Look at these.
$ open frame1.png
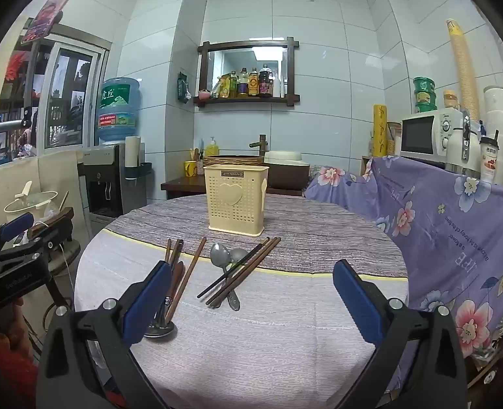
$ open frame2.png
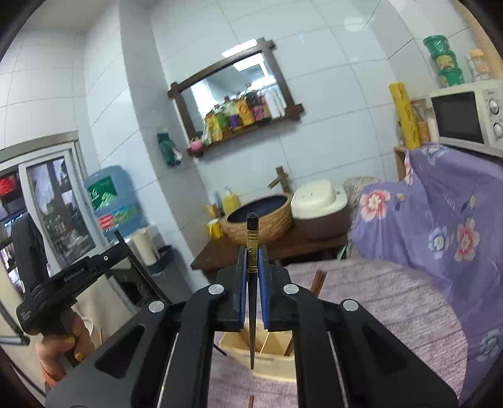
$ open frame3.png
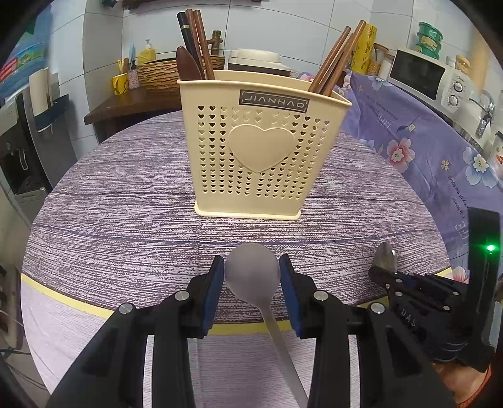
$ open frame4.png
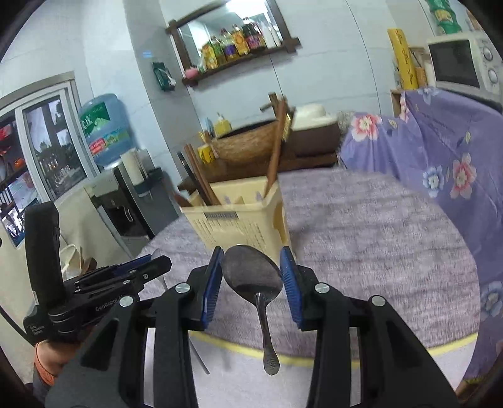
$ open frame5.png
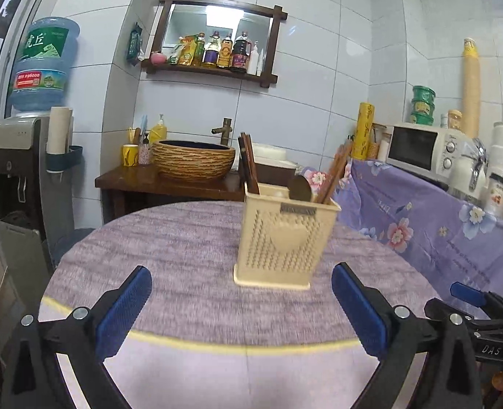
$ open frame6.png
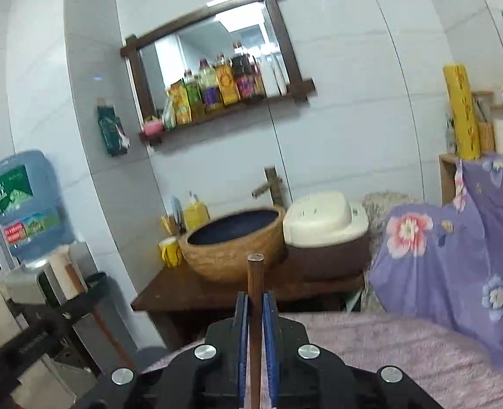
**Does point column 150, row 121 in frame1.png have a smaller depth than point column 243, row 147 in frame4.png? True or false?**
false

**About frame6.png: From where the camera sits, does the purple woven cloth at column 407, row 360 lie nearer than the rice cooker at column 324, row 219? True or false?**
true

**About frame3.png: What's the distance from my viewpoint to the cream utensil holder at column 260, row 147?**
15.8 cm

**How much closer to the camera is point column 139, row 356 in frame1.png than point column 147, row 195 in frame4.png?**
76.4 cm

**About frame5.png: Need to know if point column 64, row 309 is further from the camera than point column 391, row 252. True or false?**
false

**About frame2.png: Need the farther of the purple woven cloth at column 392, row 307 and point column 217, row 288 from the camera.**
the purple woven cloth at column 392, row 307

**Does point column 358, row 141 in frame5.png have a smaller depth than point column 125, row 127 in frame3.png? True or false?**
false

